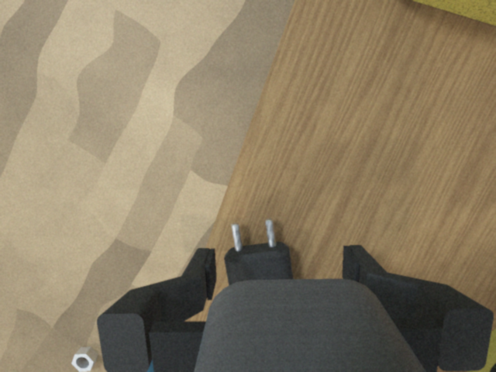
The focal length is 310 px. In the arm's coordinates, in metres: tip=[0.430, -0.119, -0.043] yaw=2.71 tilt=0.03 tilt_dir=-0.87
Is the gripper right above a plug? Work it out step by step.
Plug: pixel (257, 258)
Going straight down, the gripper lands at: (277, 250)
Gap right in the image ≈ -0.012 m
Gap up in the image ≈ -0.003 m
Image right, in the arm's axes = (cos(yaw), sin(yaw)) = (cos(2.71), sin(2.71)) = (-0.908, 0.418)
Image up, in the arm's axes = (-sin(yaw), cos(yaw)) = (-0.418, -0.908)
Move = gap right · image right + gap up · image up = -0.012 · (-0.908, 0.418) + (-0.003) · (-0.418, -0.908) = (0.012, -0.002) m
New position = tip + move = (0.430, -0.119) + (0.012, -0.002) = (0.442, -0.121) m
Distance to move = √(0.012² + (-0.002)²) = 0.012 m
Lined up (within 0.02 m)? 0.012 < 0.02, so yes
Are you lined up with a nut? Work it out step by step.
Nut: pixel (84, 363)
Going straight down, the gripper lands at: (277, 250)
Gap right in the image ≈ -0.129 m
Gap up in the image ≈ -0.085 m
Image right, in the arm's axes = (cos(yaw), sin(yaw)) = (cos(2.71), sin(2.71)) = (-0.908, 0.418)
Image up, in the arm's axes = (-sin(yaw), cos(yaw)) = (-0.418, -0.908)
Move = gap right · image right + gap up · image up = -0.129 · (-0.908, 0.418) + (-0.085) · (-0.418, -0.908) = (0.153, 0.023) m
New position = tip + move = (0.430, -0.119) + (0.153, 0.023) = (0.583, -0.096) m
Distance to move = √(0.153² + 0.023²) = 0.155 m
Lined up (within 0.02 m)? 0.155 ≥ 0.02, so no
